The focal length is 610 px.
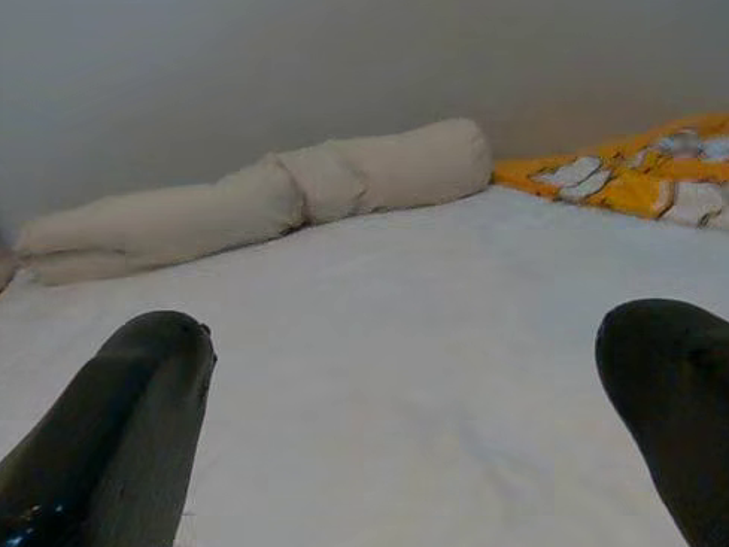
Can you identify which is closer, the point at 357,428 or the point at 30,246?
the point at 357,428

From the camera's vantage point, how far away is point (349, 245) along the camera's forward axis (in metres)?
0.911

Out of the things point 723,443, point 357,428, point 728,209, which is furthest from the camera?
point 728,209

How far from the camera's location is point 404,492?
395 millimetres

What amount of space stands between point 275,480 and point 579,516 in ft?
0.676

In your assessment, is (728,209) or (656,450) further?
(728,209)

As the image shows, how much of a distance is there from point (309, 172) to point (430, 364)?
1.896ft

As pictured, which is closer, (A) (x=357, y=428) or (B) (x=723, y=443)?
(B) (x=723, y=443)

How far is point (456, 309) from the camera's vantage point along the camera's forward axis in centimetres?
64.9

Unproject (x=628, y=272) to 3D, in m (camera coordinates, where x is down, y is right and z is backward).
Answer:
(-0.001, 0.288, -0.663)

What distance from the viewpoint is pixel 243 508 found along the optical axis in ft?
1.335

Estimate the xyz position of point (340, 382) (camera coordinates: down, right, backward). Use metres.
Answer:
(0.099, -0.022, -0.547)

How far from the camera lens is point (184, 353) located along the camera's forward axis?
91mm

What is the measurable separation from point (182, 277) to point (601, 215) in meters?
0.612

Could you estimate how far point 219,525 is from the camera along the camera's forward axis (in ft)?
1.294

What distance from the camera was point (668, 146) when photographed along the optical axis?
40.89 inches

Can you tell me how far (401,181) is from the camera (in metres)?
1.038

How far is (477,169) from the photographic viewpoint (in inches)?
41.50

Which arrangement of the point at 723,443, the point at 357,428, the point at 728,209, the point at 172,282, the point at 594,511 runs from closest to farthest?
the point at 723,443 < the point at 594,511 < the point at 357,428 < the point at 728,209 < the point at 172,282

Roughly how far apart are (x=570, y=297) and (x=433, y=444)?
0.883 feet

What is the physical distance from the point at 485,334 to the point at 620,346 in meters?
0.496

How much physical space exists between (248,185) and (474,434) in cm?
68.8

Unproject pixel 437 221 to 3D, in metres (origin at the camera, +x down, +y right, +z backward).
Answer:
(-0.079, 0.113, -0.946)
